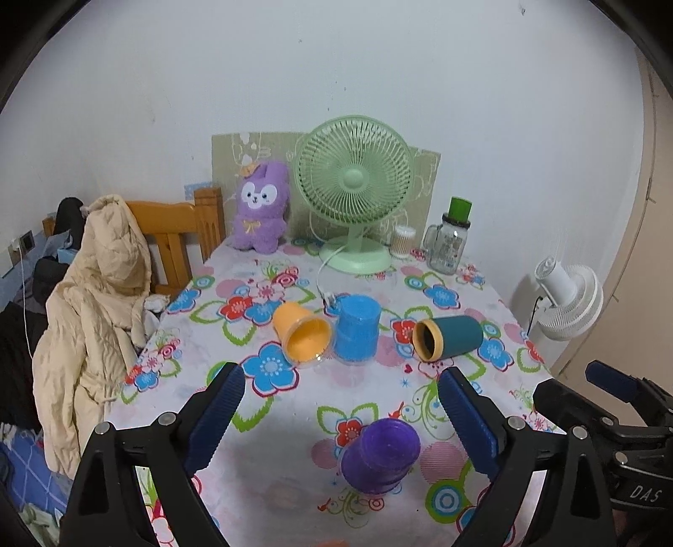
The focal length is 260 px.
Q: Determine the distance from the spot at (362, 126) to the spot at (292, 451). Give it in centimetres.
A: About 48.8 cm.
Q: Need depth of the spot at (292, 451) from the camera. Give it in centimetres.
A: About 24.6 cm.
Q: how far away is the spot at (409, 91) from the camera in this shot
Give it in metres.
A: About 0.477 m.
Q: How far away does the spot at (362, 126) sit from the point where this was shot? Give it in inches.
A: About 14.8 in.
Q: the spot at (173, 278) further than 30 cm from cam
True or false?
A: True.
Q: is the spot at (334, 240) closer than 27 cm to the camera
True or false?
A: False.
